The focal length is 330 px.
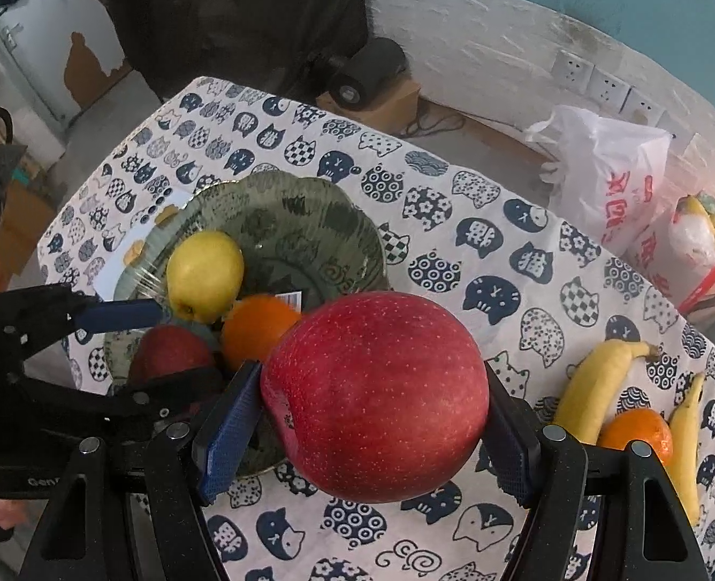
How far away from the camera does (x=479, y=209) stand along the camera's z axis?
0.257m

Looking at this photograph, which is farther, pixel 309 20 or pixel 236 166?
pixel 309 20

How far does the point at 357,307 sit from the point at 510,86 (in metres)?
0.787

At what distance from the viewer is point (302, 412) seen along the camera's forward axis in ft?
0.278

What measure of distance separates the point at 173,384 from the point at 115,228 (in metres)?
0.336

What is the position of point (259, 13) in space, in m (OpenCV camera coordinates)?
(-0.202, -0.557, 0.468)

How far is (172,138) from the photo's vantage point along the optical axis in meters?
0.388

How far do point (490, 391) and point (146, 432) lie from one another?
0.123 metres

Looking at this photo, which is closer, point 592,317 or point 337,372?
point 337,372

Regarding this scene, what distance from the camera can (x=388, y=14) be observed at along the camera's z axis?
2.070 ft

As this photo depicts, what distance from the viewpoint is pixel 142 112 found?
1.188 metres

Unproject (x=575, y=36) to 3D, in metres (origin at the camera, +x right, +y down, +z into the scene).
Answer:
(0.425, -0.495, 0.389)

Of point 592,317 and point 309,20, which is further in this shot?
point 309,20

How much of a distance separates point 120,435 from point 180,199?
0.317 m

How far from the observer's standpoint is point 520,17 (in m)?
0.439

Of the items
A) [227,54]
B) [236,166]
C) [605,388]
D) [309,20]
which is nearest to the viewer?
[605,388]

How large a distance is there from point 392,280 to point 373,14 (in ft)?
2.727

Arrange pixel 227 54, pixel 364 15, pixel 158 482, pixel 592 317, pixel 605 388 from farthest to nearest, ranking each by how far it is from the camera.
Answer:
pixel 364 15 → pixel 227 54 → pixel 592 317 → pixel 605 388 → pixel 158 482

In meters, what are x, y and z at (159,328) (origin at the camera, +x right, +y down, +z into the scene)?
(-0.142, 0.028, 0.206)

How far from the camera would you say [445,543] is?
16.6cm

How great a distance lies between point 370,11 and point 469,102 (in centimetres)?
37.4

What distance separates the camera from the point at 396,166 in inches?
11.09

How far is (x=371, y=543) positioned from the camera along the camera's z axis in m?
0.166
